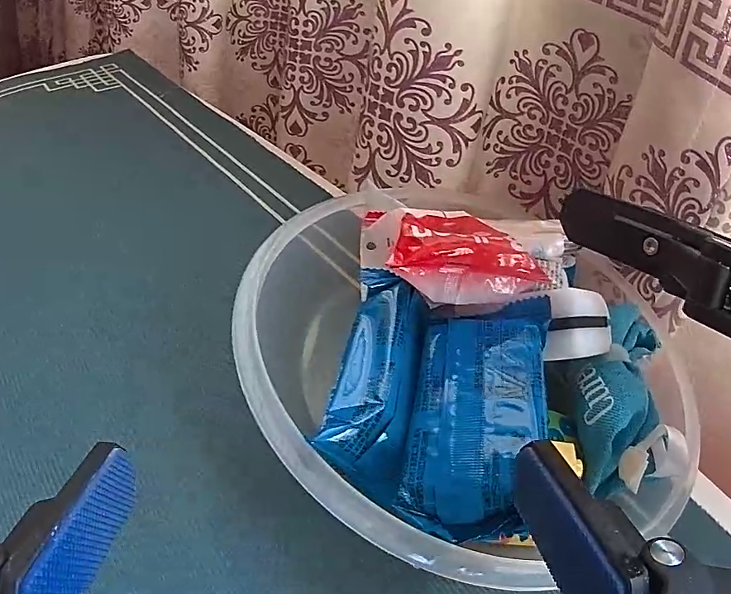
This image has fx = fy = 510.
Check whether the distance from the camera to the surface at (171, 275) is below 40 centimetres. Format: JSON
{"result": true}
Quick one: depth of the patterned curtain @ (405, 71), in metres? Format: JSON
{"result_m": 0.275}
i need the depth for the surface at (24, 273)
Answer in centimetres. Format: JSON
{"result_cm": 22.8}
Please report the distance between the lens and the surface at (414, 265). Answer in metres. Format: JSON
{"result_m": 0.187}
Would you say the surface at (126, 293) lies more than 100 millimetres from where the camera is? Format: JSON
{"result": true}
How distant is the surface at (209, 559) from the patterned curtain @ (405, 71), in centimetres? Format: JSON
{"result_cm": 26.4}
